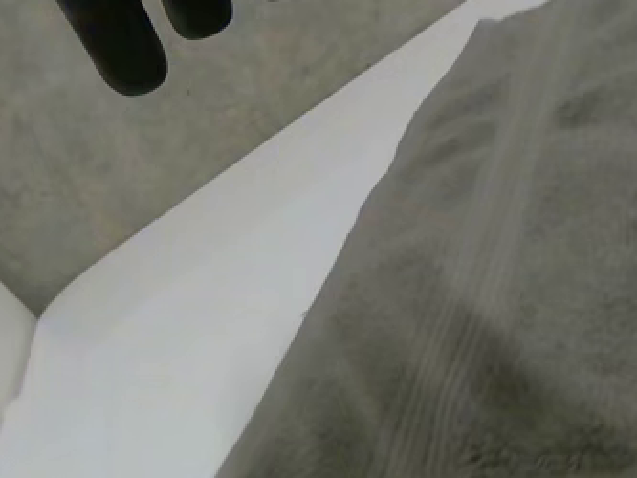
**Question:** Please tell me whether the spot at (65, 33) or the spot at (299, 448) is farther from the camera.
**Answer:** The spot at (65, 33), by depth.

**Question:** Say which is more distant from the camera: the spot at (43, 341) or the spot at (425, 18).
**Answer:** The spot at (425, 18), by depth.

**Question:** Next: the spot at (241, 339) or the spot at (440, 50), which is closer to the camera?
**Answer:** Going with the spot at (241, 339).

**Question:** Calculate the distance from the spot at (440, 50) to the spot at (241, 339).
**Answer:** My estimate is 30.1 cm.

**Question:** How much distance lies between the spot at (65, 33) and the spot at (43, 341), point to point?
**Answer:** Estimated: 22.5 cm.

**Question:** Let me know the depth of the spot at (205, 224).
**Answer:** The depth is 53.2 cm.

